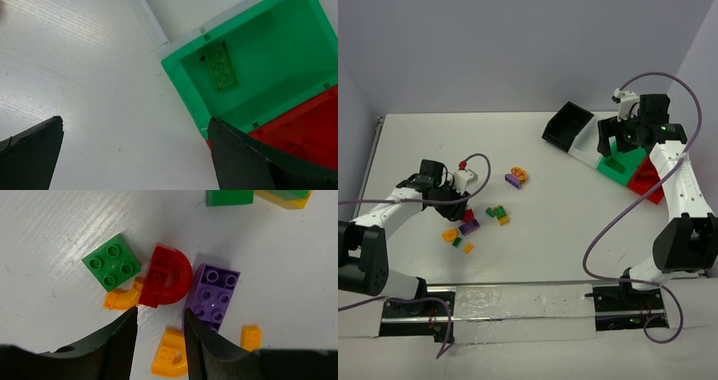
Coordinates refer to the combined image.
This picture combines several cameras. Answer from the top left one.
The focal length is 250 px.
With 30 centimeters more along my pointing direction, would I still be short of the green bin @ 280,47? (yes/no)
no
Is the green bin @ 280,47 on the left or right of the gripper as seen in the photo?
right
